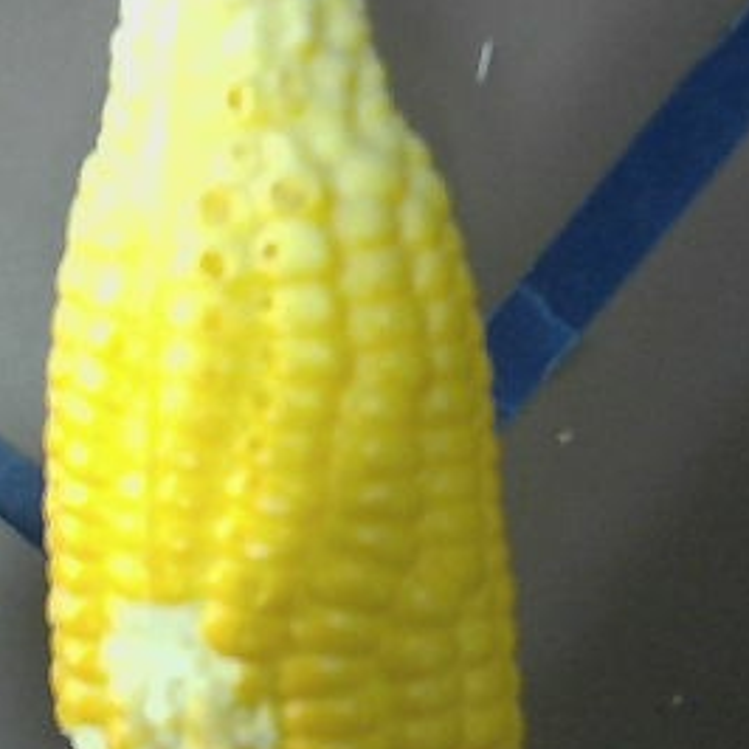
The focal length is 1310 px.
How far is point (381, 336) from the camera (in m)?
0.109
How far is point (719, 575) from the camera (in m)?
0.163
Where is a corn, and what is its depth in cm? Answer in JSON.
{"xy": [280, 603], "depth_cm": 11.0}
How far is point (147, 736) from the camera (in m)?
0.115
